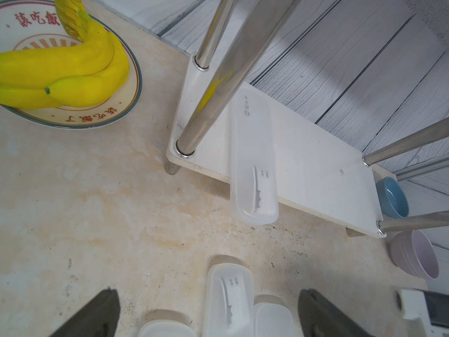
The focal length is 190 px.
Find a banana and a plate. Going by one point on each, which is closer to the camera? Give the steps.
Banana: at (29, 68), depth ≈ 19.9 cm
Plate: at (11, 24), depth ≈ 25.8 cm
Compare the depths: 19.9 < 25.8
Closer: banana
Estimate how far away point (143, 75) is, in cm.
34.3
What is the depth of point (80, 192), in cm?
24.9
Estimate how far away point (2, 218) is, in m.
0.21
